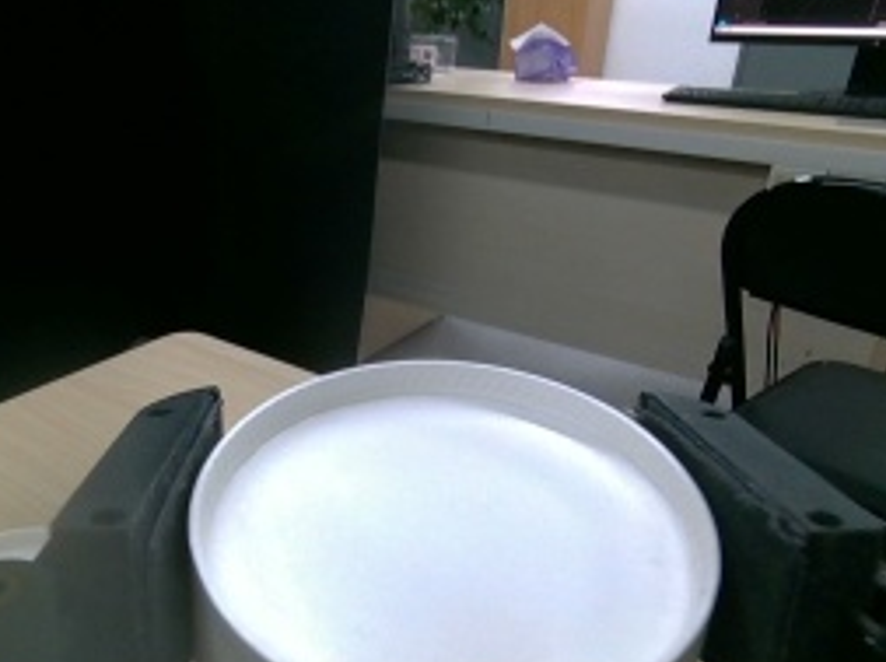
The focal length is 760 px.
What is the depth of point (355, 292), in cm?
152.1
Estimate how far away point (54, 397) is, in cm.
57.0
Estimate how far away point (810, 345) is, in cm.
135.5
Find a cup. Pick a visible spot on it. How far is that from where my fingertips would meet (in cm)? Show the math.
Where the fingertips would meet: pixel (419, 442), depth ≈ 11.2 cm
Cup: pixel (457, 558), depth ≈ 8.0 cm
Forward = object depth − fingertip depth = 8.0 − 11.2 = -3.2 cm
Right of the fingertips ≈ 0.1 cm
Down from the fingertips ≈ 1.0 cm
Total distance = √(forward² + right² + down²) = √((-3.2)² + 0.1² + 1.0²) = 3.4 cm
